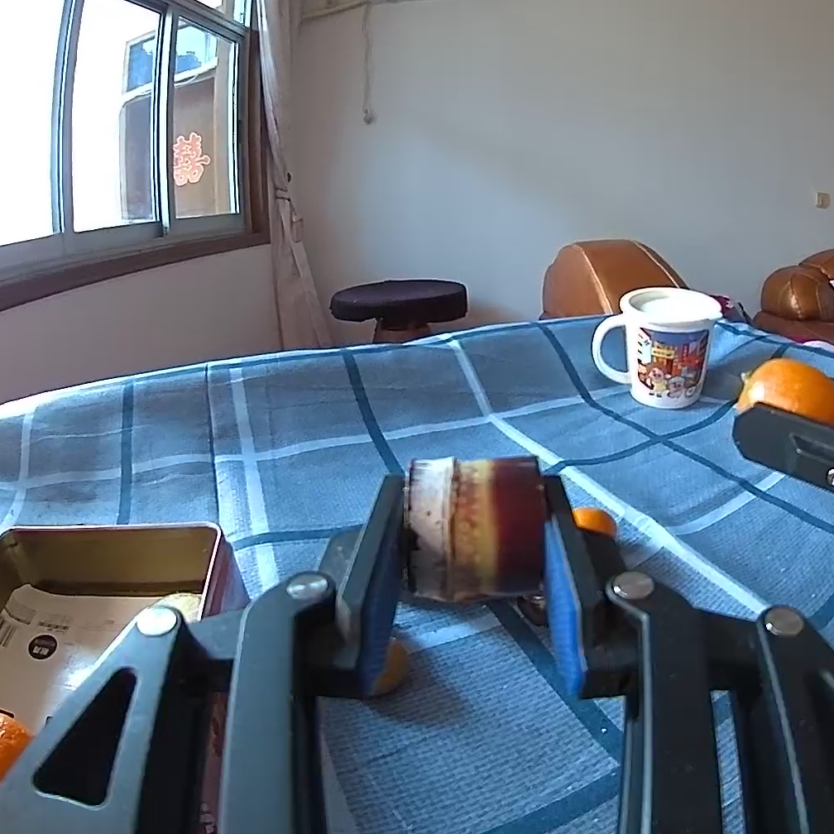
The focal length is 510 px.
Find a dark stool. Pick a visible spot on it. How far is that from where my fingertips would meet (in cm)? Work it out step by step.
Where the fingertips would meet: pixel (469, 493), depth ~ 13.1 cm
Dark stool: pixel (404, 309), depth ~ 208.1 cm
Forward = object depth - fingertip depth = 208.1 - 13.1 = 195.0 cm
Right of the fingertips ~ -27.4 cm
Down from the fingertips ~ -25.4 cm
Straight-line distance = sqrt(forward**2 + right**2 + down**2) = sqrt(195.0**2 + (-27.4)**2 + (-25.4)**2) = 198.5 cm
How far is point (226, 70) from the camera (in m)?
1.871
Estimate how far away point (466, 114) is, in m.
2.327
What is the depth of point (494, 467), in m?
0.110
